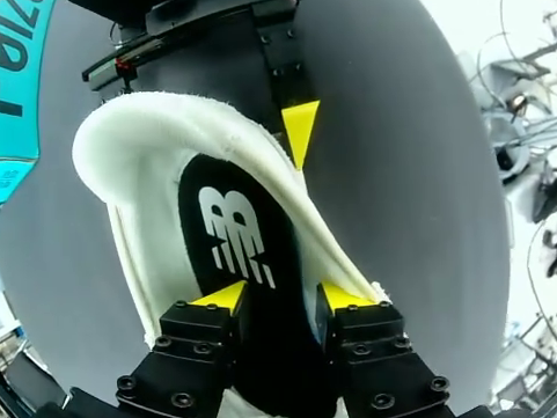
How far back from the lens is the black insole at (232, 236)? 11.8 cm
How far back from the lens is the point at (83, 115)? 15.7 cm
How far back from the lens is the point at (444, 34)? 14.1 cm
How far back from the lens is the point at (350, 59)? 14.8 cm
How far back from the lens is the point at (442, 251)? 16.2 cm
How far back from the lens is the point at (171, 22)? 8.5 cm
